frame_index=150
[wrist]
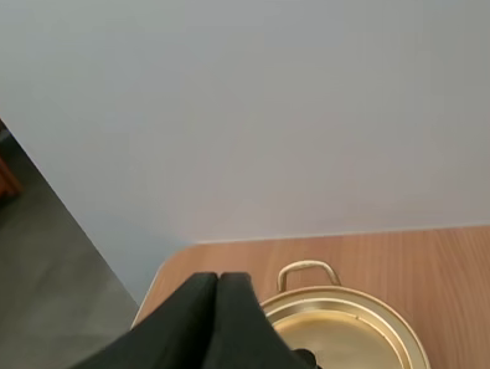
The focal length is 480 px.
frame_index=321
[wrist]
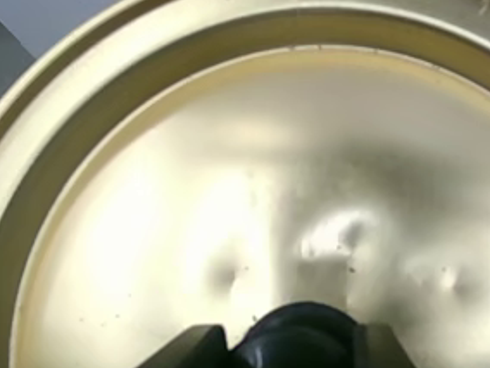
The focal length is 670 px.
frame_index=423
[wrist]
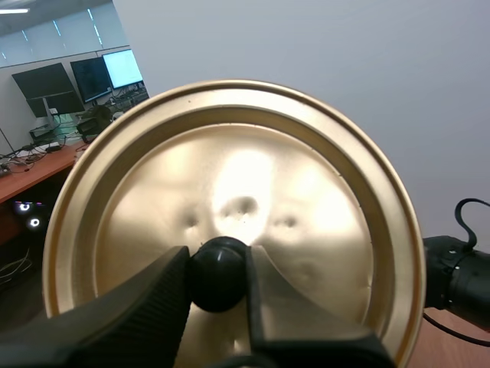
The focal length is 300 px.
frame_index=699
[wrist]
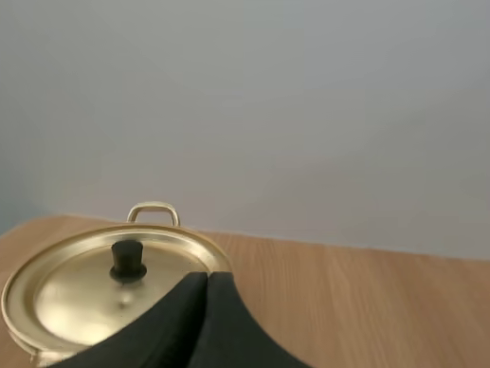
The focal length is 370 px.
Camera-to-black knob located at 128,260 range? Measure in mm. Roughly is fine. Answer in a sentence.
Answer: The camera's distance to the black knob located at 128,260 comes out to 268 mm.
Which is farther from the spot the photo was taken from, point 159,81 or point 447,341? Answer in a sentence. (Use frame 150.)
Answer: Of point 159,81 and point 447,341, the more remote from the camera is point 159,81.
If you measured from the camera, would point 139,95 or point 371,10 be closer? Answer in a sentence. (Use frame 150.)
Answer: In the depth comparison of point 139,95 and point 371,10, the closer one is point 371,10.
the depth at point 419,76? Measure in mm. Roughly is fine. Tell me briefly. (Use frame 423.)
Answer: Looking through the camera, point 419,76 is about 432 mm away.
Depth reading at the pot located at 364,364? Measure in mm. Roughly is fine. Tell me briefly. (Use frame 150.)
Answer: The depth at the pot located at 364,364 is 346 mm.
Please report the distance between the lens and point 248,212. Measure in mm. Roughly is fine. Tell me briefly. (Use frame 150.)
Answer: Looking through the camera, point 248,212 is about 565 mm away.
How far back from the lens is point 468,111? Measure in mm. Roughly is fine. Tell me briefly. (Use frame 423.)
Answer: Point 468,111 is at a depth of 433 mm.
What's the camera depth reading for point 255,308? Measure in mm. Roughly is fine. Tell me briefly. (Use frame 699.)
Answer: The depth of point 255,308 is 364 mm.
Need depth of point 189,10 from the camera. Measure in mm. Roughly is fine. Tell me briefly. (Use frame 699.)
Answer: The z-distance from the camera to point 189,10 is 414 mm.
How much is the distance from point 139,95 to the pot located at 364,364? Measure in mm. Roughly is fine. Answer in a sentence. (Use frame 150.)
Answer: A straight line from point 139,95 to the pot located at 364,364 would be 322 mm long.
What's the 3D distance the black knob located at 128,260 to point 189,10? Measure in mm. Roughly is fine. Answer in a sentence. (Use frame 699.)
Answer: As the crow flies, the black knob located at 128,260 to point 189,10 is 289 mm.
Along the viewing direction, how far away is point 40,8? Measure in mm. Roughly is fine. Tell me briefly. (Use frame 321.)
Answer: Measured from the camera, point 40,8 is 505 mm away.
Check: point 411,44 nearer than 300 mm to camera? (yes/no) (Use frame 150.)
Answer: No.
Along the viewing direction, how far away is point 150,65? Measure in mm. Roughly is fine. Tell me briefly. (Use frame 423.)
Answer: From the lens, point 150,65 is about 563 mm away.
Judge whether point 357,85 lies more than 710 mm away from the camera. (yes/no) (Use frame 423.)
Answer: No.
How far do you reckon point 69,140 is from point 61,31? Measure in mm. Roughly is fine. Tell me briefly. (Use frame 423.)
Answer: From point 69,140 to point 61,31 it is 2078 mm.
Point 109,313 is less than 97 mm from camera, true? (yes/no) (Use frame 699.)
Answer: No.
